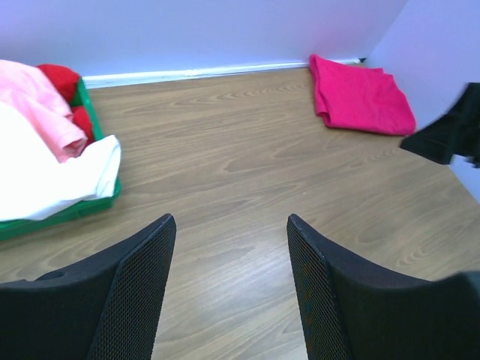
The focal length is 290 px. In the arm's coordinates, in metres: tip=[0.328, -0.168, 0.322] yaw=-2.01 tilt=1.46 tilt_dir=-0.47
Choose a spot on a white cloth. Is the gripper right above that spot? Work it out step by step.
White cloth: pixel (39, 187)
Spot straight below the gripper: (179, 317)
Gap right in the picture ≈ -0.184 m
Gap up in the picture ≈ 0.119 m
Picture right, in the arm's axes = (cos(yaw), sin(yaw)) = (cos(-2.01), sin(-2.01)) = (-0.425, -0.905)
Picture up, in the arm's axes = (-sin(yaw), cos(yaw)) = (0.905, -0.425)
Move = gap right × picture right + gap up × picture up = -0.184 × (-0.425, -0.905) + 0.119 × (0.905, -0.425) = (0.186, 0.116) m
Goal = tip + move = (0.328, -0.168) + (0.186, 0.116) = (0.514, -0.052) m
Distance to move = √(0.186² + 0.116²) = 0.219 m
Lined up (within 0.02 m)? 0.219 ≥ 0.02, so no
